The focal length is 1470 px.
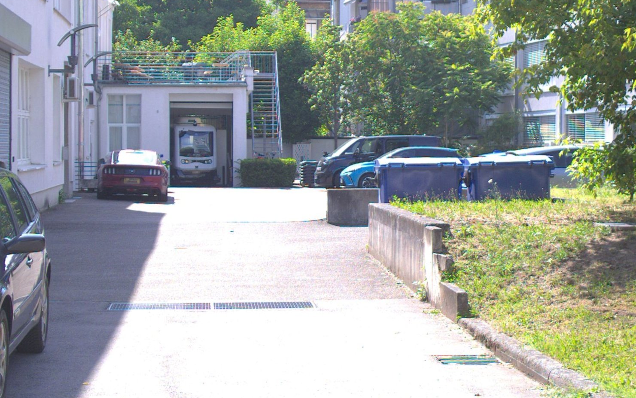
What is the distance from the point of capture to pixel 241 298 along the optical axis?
15461mm

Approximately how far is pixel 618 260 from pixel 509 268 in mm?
1025

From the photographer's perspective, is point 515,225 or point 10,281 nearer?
point 10,281

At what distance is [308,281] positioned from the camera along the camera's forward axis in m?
17.2

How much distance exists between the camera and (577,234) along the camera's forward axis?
48.4 ft

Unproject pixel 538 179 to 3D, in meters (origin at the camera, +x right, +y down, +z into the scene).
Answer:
(3.15, -0.27, 20.99)

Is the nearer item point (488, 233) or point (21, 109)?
point (488, 233)

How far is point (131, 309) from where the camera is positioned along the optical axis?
14639 millimetres

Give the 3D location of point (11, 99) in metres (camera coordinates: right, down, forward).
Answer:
(-5.27, -1.70, 25.32)

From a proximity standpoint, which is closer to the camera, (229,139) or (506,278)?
(506,278)

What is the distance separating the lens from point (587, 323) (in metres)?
12.0

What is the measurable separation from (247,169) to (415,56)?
33.1 feet

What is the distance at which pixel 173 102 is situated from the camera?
5634 cm

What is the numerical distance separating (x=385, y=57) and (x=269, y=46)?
22.2 feet

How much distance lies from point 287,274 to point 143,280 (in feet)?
5.88

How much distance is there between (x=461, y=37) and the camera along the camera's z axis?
62605 millimetres

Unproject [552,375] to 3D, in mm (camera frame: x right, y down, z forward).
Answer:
(1599, 1188, 10032)

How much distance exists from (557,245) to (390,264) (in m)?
4.76

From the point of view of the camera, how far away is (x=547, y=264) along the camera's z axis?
14040mm

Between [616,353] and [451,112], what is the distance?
50.7 meters

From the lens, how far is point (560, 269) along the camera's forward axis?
546 inches

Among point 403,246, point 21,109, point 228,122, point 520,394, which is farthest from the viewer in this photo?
point 228,122

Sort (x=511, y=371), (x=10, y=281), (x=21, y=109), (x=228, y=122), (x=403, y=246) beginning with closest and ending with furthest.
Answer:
(x=10, y=281)
(x=511, y=371)
(x=403, y=246)
(x=21, y=109)
(x=228, y=122)
